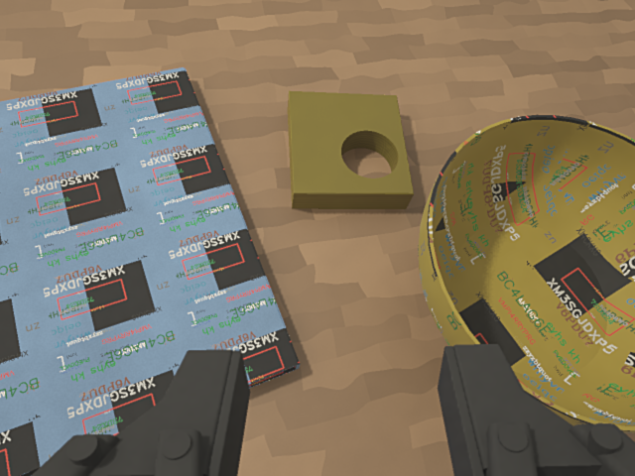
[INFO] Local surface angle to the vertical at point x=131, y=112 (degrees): 90°
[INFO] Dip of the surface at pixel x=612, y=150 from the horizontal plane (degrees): 86°
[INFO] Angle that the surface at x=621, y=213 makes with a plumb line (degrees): 32°
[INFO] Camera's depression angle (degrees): 63°
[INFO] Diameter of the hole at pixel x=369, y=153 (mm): 36 mm
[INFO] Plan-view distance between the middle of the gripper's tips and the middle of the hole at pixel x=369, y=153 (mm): 167 mm
